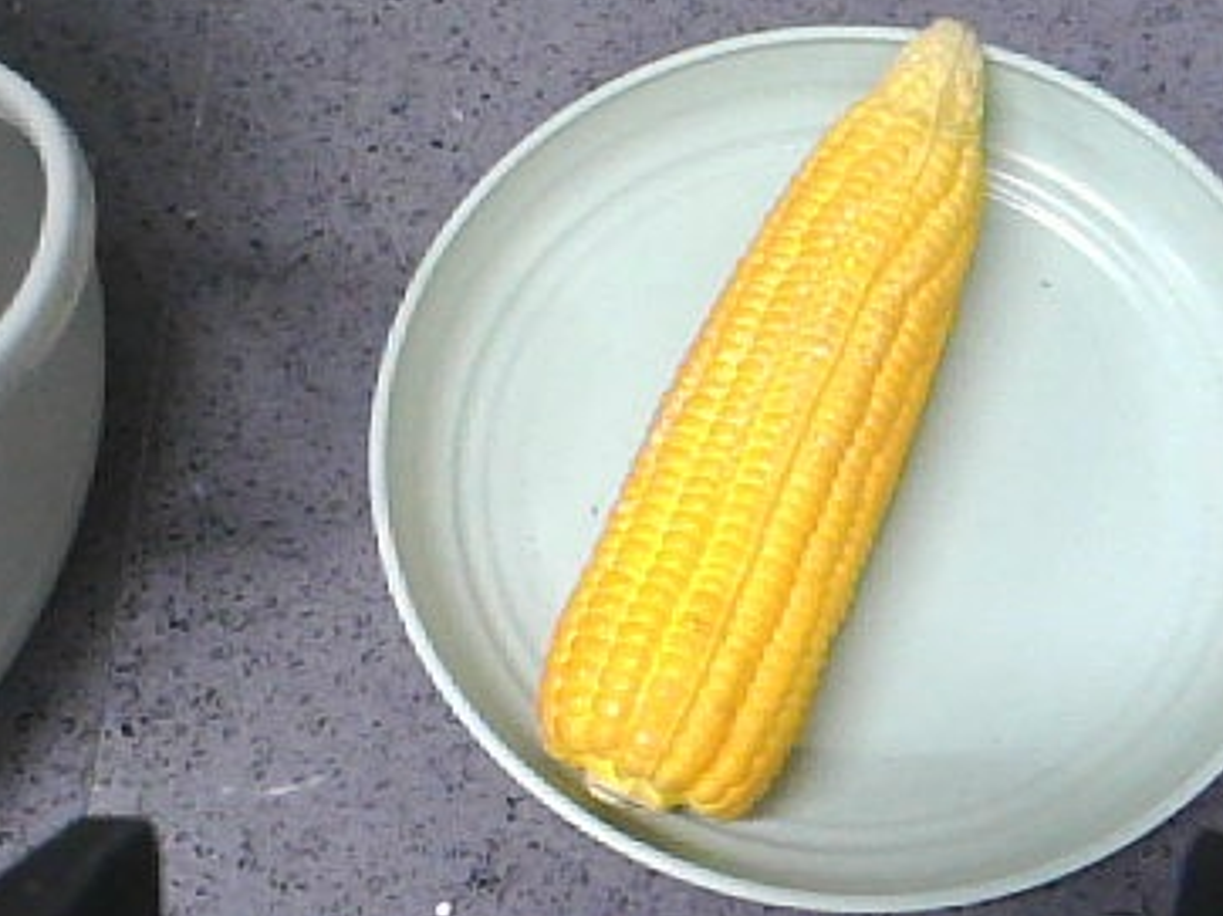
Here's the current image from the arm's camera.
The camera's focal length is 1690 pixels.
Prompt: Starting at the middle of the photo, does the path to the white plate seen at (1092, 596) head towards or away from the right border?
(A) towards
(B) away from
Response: A

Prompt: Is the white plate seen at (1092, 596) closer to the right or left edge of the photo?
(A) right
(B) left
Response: A

